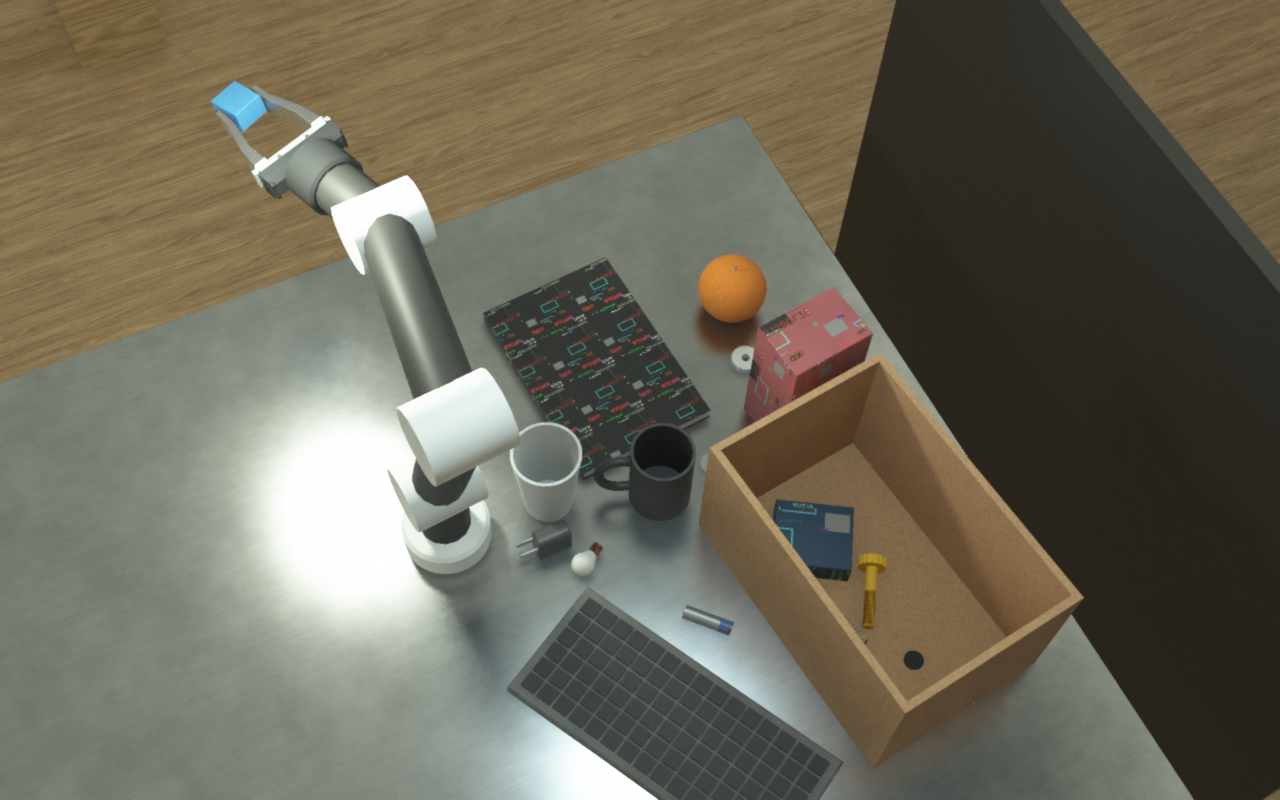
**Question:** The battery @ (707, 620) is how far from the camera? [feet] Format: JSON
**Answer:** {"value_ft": 4.8}

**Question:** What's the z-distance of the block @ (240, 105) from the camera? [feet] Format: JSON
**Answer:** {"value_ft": 4.8}

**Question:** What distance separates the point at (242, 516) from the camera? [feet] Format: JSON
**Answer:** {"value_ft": 5.0}

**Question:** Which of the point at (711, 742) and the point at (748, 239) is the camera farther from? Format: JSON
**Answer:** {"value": "point at (748, 239)"}

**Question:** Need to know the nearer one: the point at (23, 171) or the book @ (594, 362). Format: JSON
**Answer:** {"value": "book @ (594, 362)"}

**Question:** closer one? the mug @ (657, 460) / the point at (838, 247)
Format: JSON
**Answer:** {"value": "mug @ (657, 460)"}

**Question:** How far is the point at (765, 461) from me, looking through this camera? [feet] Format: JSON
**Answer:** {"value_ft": 4.8}

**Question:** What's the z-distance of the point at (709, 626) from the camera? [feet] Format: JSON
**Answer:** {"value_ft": 4.8}

